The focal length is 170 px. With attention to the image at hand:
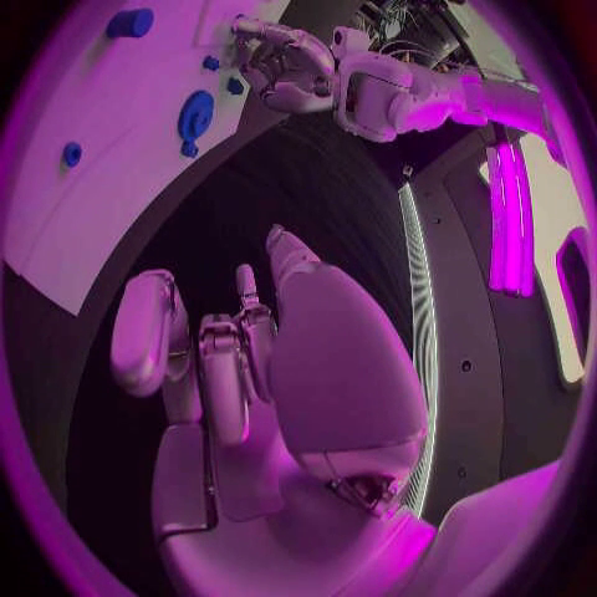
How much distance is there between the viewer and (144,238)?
0.689 feet

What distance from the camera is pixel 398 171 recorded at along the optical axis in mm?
2158

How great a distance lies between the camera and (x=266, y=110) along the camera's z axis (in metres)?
0.359

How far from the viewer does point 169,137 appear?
5.54 inches

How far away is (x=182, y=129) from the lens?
14.3 cm

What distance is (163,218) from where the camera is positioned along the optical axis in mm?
240

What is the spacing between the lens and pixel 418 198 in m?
1.883
